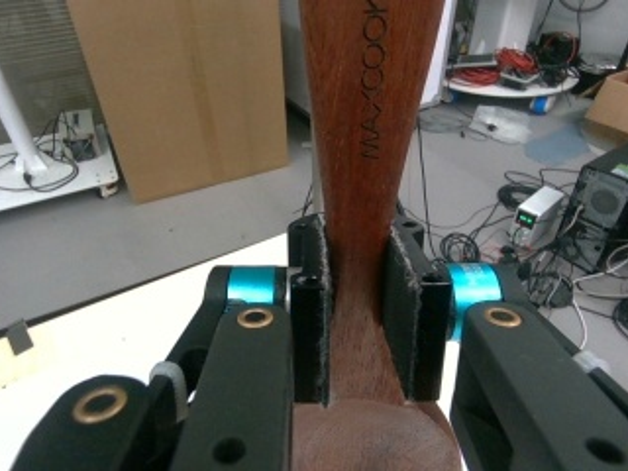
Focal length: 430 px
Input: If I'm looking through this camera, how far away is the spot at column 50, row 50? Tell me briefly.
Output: Around 6.5 ft.
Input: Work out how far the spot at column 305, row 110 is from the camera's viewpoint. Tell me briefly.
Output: Approximately 7.5 ft.
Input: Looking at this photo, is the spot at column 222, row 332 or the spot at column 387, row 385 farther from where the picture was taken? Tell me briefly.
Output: I think the spot at column 387, row 385.
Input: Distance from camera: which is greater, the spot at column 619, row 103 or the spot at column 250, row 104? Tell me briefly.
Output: My answer is the spot at column 619, row 103.
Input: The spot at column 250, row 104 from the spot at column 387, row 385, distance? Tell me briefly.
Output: That's roughly 5.9 ft.
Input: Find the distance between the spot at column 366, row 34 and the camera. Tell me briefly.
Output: It's about 0.2 ft away.
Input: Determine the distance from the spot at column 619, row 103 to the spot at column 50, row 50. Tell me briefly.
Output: Around 8.9 ft, point to point.
